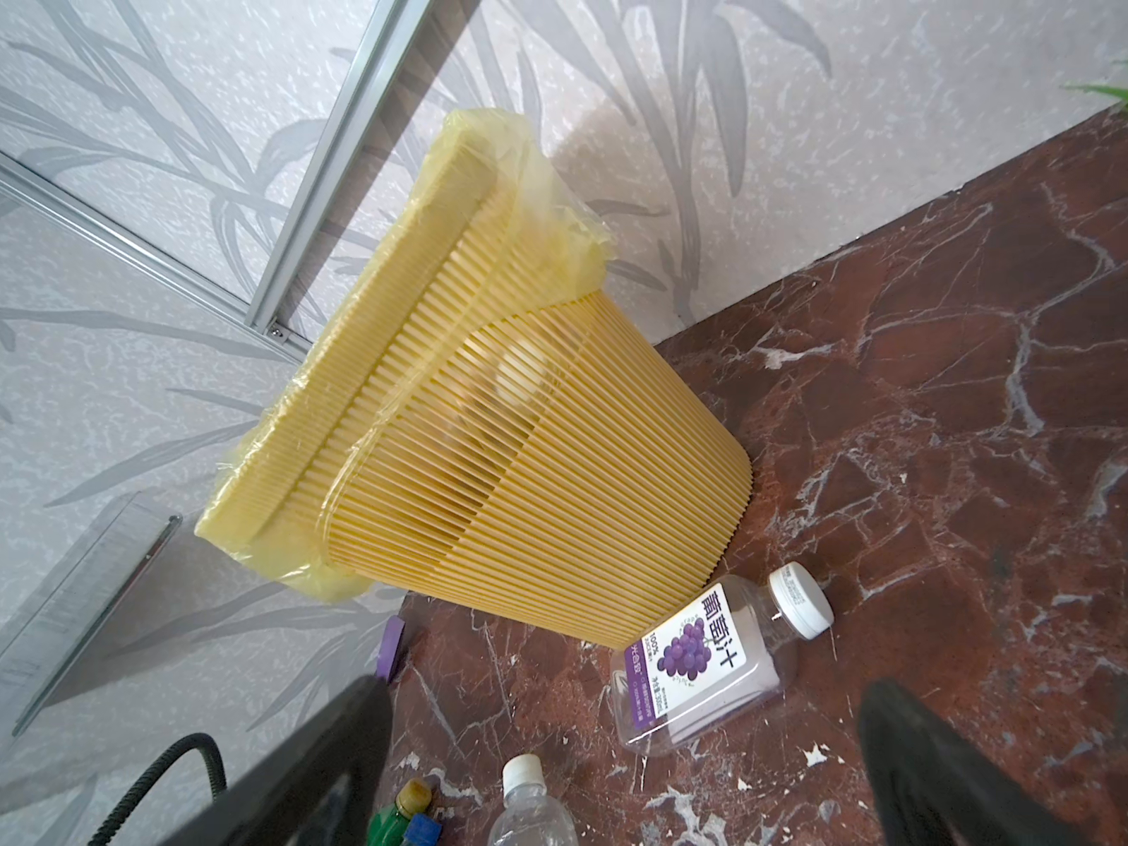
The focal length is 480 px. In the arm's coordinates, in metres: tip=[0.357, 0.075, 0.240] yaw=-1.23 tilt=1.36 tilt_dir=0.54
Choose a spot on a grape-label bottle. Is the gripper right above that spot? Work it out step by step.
Grape-label bottle: at (706, 659)
Going straight down, the gripper lands at: (969, 838)
Error right in the image ≈ -0.098 m
Error up in the image ≈ 0.090 m
Image right, in the arm's axes = (cos(yaw), sin(yaw)) = (cos(-1.23), sin(-1.23)) = (0.334, -0.942)
Image up, in the arm's axes = (-sin(yaw), cos(yaw)) = (0.942, 0.334)
Move = error right × image right + error up × image up = -0.098 × (0.334, -0.942) + 0.090 × (0.942, 0.334) = (0.052, 0.122) m
Target = tip + move = (0.357, 0.075) + (0.052, 0.122) = (0.409, 0.197) m
Length of the move = √(0.052² + 0.122²) = 0.133 m
Lined up (within 0.02 m)? 0.133 ≥ 0.02, so no
